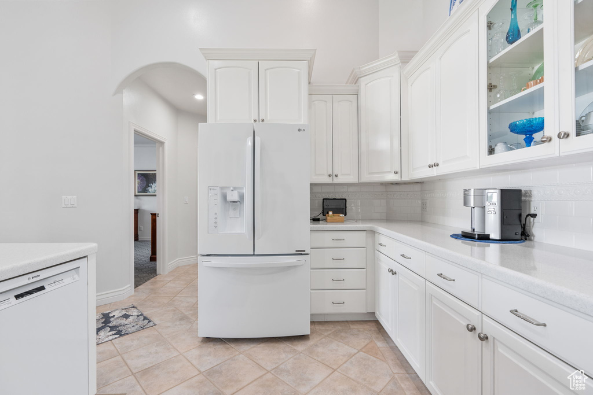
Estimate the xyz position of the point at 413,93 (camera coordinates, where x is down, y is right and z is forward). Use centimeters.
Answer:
(-89, 100, 215)

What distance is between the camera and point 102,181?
2674 mm

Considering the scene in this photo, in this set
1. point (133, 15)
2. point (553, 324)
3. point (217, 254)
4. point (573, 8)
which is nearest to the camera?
point (553, 324)

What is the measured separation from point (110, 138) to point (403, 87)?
3040mm

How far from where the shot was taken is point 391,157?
234 cm

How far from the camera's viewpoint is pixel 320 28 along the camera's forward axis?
2805 mm

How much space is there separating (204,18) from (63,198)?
92.8 inches

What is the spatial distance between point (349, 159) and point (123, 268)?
2.78 meters

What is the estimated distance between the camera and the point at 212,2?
269 cm

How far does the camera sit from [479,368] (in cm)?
96

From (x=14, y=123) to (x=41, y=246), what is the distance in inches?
76.9

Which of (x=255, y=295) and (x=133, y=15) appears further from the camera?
(x=133, y=15)

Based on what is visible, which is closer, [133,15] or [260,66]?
[260,66]

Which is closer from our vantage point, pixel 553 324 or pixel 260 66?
pixel 553 324

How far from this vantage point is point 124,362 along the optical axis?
5.70 ft

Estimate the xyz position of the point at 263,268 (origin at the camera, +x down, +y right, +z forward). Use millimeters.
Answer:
(546, -255, 1919)

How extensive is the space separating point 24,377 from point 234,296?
45.0 inches

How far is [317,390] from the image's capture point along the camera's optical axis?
147cm

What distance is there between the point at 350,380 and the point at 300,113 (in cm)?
205

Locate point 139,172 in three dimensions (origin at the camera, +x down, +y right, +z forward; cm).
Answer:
(-67, -414, 660)

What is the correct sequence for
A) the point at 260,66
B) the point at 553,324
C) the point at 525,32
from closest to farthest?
the point at 553,324
the point at 525,32
the point at 260,66

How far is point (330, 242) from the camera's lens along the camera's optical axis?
222cm

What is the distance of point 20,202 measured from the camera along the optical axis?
7.51ft
